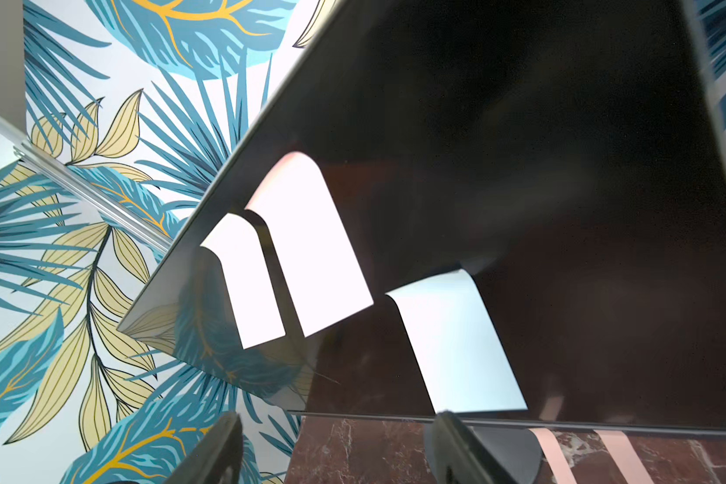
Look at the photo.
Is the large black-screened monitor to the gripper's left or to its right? Right
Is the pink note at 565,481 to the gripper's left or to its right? Right
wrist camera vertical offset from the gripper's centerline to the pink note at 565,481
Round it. 9 inches down
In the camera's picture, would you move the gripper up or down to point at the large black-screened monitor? Up
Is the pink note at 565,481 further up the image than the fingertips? No
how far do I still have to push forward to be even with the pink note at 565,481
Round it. About 4 inches
